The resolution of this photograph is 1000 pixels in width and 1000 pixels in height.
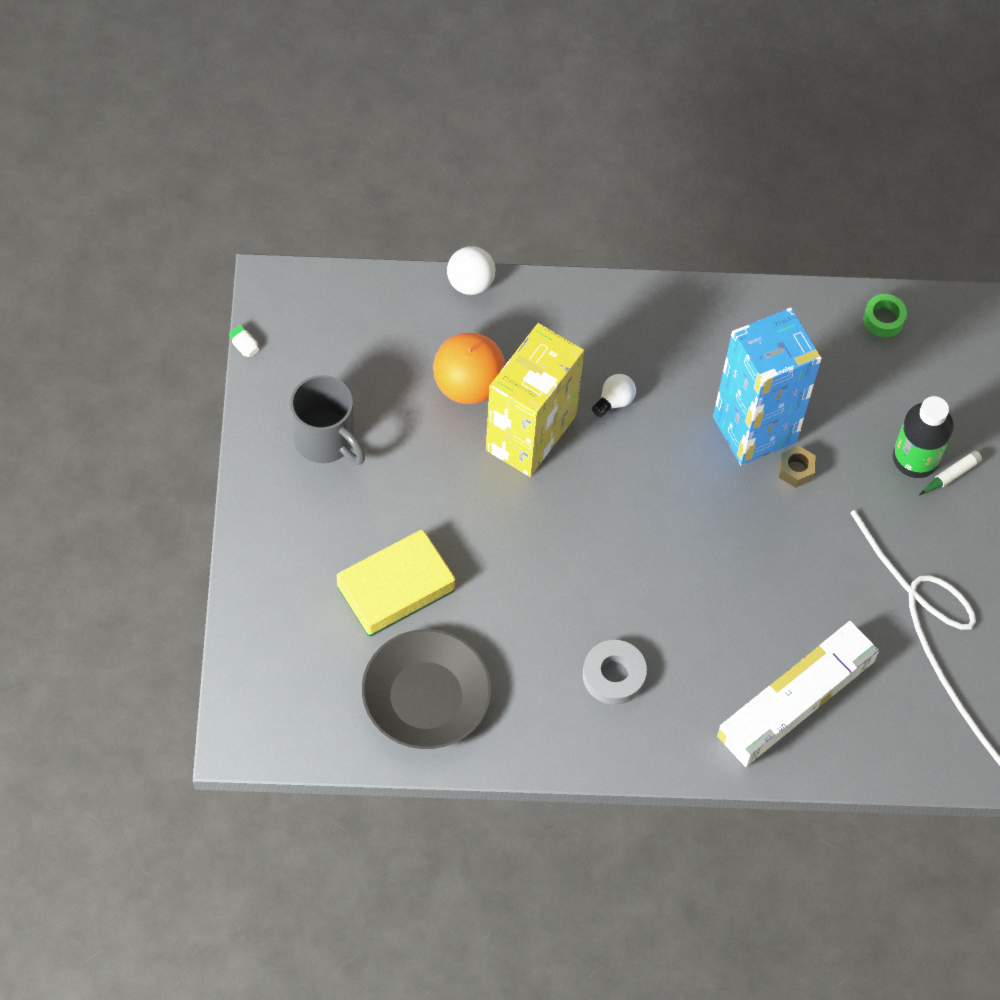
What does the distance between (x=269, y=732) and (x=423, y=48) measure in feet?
6.147

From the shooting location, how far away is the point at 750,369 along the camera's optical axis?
276.7cm

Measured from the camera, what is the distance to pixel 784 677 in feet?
9.091

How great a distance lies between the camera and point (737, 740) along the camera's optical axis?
2.737 meters

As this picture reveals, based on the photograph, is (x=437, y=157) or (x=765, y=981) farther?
(x=437, y=157)

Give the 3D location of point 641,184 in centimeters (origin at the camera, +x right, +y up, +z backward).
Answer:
(23.5, 52.3, -421.9)

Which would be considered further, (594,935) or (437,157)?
(437,157)

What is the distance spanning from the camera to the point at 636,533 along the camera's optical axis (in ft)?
9.454

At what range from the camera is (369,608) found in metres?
2.792

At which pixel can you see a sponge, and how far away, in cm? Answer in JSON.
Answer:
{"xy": [396, 583], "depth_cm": 280.7}

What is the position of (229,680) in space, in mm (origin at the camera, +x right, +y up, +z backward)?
(-296, -198, -2786)

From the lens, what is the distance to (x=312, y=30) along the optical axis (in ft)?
14.228

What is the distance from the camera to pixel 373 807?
372.1 cm

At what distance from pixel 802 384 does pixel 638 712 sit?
40.3cm

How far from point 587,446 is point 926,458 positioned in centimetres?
38.6

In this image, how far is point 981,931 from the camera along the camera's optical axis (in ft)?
12.032

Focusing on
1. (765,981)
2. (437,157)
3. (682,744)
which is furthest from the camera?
(437,157)

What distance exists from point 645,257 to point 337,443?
1.389 metres
